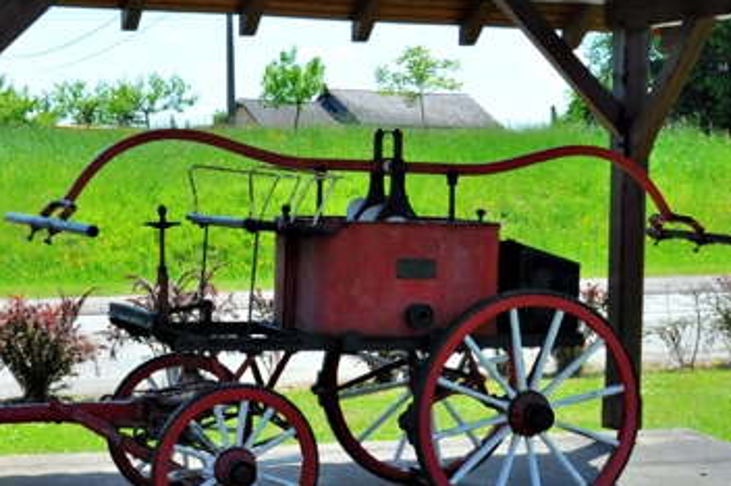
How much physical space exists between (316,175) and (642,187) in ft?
7.98

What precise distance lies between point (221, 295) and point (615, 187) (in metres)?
11.6

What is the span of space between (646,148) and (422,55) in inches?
1498

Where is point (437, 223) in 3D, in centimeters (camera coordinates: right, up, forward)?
(32, 9, 679)

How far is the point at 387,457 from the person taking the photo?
853 centimetres

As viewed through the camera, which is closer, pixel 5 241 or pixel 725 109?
pixel 5 241

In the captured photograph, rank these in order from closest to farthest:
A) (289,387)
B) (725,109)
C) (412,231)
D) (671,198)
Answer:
(412,231), (289,387), (671,198), (725,109)

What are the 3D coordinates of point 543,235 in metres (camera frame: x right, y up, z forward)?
(3.19, 0.13, 27.58)

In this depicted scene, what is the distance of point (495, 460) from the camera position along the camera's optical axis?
28.5ft

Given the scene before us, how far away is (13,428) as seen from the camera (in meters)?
11.4

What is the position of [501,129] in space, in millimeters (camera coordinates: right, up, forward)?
(3138, 2610, 35291)

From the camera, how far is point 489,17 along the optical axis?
30.5ft

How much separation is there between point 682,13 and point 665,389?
5953 millimetres

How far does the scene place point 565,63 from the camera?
27.8 feet

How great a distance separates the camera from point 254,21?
8.85m

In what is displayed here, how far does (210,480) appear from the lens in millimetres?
6405

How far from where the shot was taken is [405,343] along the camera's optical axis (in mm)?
6738

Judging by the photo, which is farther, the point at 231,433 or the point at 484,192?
the point at 484,192

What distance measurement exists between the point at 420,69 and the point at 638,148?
126 feet

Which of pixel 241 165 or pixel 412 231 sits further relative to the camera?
pixel 241 165

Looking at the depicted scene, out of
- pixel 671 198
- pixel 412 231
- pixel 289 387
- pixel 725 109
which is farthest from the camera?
pixel 725 109

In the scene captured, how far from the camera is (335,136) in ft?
105

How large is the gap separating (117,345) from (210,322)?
8.65 meters
